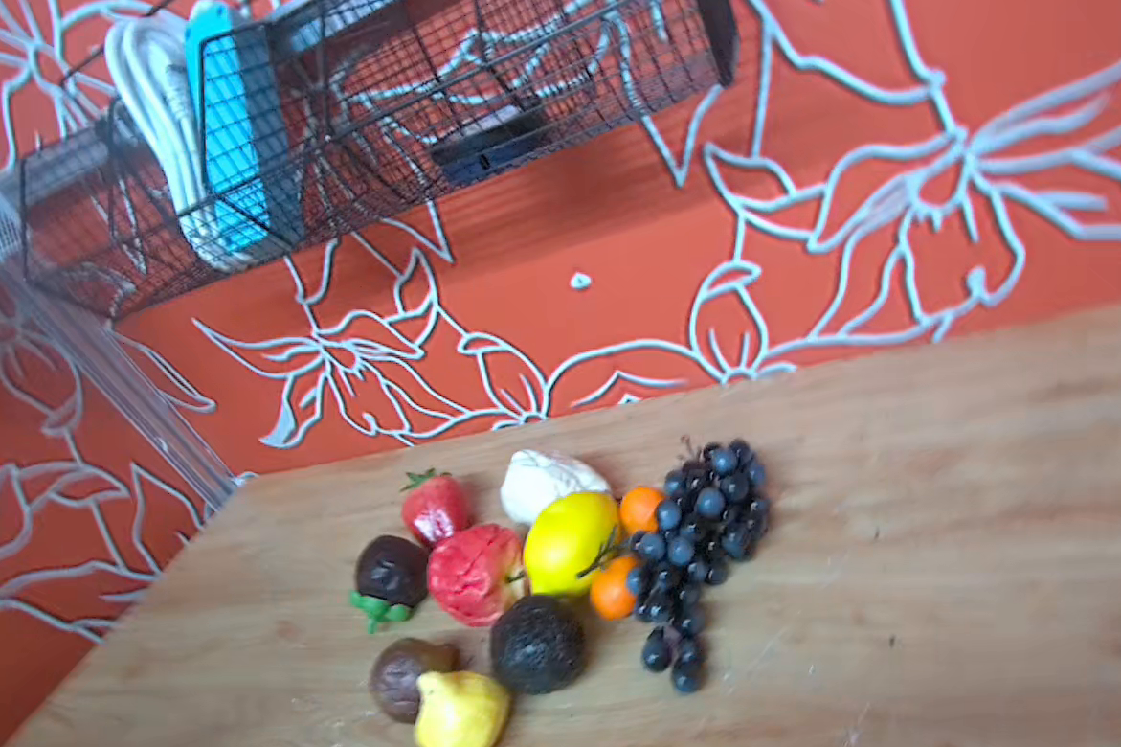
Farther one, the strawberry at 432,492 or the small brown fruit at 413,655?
strawberry
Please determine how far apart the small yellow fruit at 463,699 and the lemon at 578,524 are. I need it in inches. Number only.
5.1
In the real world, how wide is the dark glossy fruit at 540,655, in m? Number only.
0.060
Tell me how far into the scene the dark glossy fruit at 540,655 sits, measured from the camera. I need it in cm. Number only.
39.8
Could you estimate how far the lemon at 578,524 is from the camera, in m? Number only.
0.466
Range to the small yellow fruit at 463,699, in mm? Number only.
399
